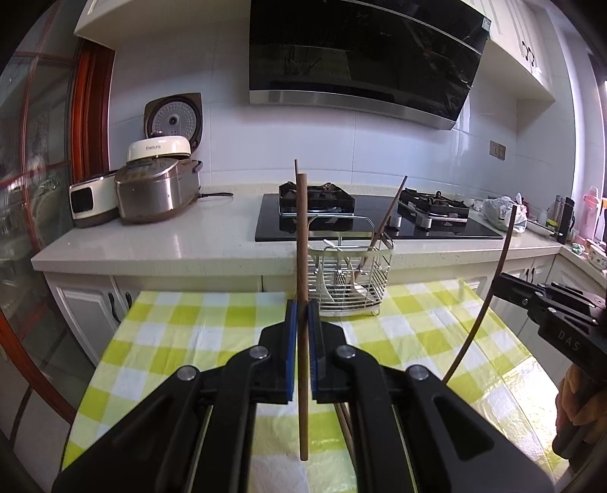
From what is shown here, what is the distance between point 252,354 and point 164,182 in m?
0.645

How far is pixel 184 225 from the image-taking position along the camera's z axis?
1.908 feet

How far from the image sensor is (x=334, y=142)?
91.1 centimetres

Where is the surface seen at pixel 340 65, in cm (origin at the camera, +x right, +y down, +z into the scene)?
(13.4, -64.0, 62.3)

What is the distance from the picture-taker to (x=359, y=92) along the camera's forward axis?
2.330ft

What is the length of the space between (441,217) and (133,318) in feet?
2.955

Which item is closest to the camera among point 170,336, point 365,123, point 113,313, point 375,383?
point 375,383

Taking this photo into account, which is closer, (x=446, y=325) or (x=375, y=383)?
(x=375, y=383)

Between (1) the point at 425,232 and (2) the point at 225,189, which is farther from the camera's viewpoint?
(2) the point at 225,189

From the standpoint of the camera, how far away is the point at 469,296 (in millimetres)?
466

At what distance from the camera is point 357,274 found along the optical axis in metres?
0.380

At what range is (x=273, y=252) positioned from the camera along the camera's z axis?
44.5 centimetres

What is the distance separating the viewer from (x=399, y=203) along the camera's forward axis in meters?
0.853

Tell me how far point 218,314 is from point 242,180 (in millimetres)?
674

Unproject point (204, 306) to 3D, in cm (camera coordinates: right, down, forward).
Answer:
(-19.6, 11.5, 43.0)

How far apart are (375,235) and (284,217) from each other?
0.290m

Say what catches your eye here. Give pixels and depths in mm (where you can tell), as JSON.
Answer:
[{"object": "brown wooden chopstick", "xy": [301, 235]}, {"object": "range hood", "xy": [360, 57], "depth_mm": 592}, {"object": "black gas hob", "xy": [379, 224]}, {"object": "wire utensil rack", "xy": [353, 277]}, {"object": "yellow-checked tablecloth", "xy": [213, 341], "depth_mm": 351}, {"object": "white counter", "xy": [190, 243], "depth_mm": 476}]

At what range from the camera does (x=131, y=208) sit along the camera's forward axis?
1.790ft
